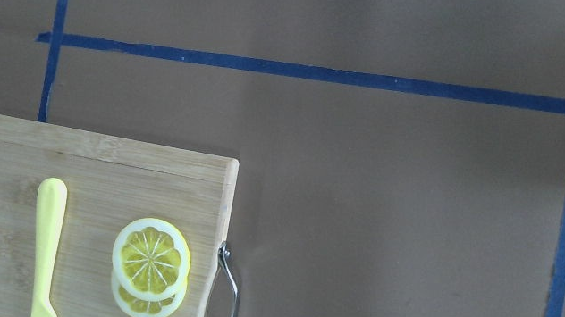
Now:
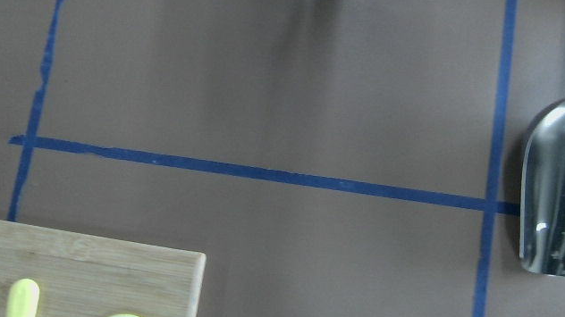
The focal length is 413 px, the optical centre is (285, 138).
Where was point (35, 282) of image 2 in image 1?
[63, 182]
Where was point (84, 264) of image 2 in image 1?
[111, 166]
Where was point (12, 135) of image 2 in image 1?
[40, 32]
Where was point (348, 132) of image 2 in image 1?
[406, 20]
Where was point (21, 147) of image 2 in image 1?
[48, 45]
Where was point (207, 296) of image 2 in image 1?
[240, 205]
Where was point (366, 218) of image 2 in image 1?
[426, 123]
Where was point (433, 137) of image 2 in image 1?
[515, 25]
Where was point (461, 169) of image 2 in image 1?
[551, 63]
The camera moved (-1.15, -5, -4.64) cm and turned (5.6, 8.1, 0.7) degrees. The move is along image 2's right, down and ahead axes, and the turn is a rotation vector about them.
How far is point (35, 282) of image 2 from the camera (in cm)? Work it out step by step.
Same point in image 1: (63, 182)
Lens distortion: small
With the camera's turn undone = (63, 182) rotated by (-5.6, -8.1, -0.7) degrees = (-23, 233)
Parallax in x = -23 − 35 = -58 px
Pixels from centre = -23 − 285 = -308 px
Depth = (focal length × move right − pixels from centre × move ahead) / parallax = (413 × (-1.15) − (-308) × (-4.64)) / (-58) = (-474.95 − 1429.12) / (-58) = -1904.07 / (-58) = 32.8 cm
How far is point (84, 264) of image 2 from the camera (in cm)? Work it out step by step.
Same point in image 1: (111, 166)
Lens distortion: small
With the camera's turn undone = (111, 166) rotated by (-5.6, -8.1, -0.7) degrees = (35, 213)
Parallax in y = 213 − 264 = -51 px
Pixels from centre = 213 − 138 = 75 px
Depth = (focal length × move down − pixels from centre × move ahead) / parallax = (413 × (-5) − 75 × (-4.64)) / (-51) = (-2065 − (-348)) / (-51) = -1717 / (-51) = 33.7 cm
